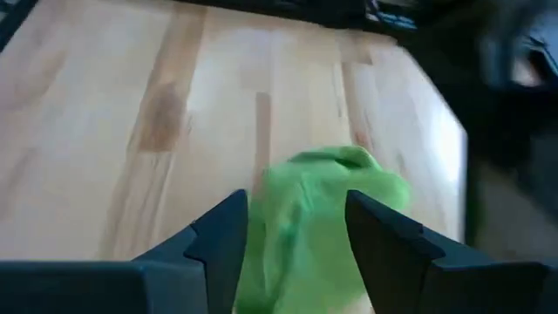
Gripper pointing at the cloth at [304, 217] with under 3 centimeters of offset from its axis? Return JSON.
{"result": false}
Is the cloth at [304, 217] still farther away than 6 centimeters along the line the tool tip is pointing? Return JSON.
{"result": true}
